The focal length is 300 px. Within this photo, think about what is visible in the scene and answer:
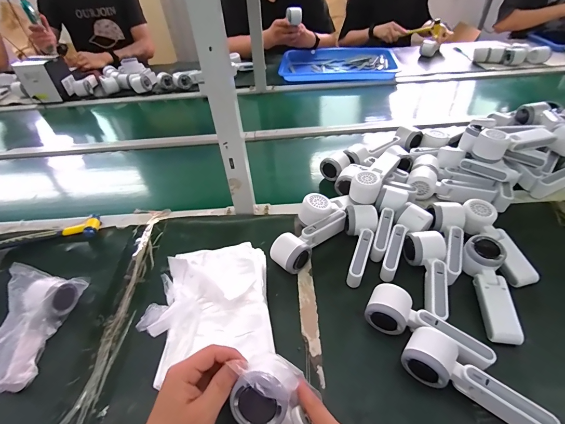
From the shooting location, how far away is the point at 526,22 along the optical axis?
1.377 metres

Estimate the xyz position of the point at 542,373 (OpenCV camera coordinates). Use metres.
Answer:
(0.368, 0.229, 0.430)

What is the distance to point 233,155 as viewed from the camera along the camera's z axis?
1.805ft

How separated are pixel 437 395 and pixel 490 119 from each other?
71.2cm

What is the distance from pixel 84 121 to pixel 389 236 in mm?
1351

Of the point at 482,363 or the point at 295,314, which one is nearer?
the point at 482,363

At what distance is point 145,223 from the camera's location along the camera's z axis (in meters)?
0.665

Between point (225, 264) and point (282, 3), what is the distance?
145.2 cm

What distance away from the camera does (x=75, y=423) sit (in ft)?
1.312

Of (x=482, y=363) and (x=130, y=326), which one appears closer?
(x=482, y=363)

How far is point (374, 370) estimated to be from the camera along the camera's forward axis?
43.7cm

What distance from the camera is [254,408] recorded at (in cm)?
30.2

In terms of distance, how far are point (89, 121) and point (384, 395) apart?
4.823 ft

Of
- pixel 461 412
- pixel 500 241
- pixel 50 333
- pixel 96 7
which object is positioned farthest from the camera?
pixel 96 7

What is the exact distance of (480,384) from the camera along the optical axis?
14.54 inches

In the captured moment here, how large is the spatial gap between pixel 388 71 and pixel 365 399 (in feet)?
3.707

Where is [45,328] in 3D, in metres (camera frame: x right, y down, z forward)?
(-0.367, 0.180, 0.473)

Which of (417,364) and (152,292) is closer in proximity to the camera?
(417,364)

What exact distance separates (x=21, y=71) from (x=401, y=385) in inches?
59.75

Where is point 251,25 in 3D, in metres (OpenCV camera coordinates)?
(-0.101, -0.607, 0.993)

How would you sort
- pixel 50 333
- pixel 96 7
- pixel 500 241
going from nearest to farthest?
pixel 50 333 → pixel 500 241 → pixel 96 7

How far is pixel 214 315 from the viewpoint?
44.6 centimetres

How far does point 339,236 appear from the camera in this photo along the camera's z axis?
0.605 meters
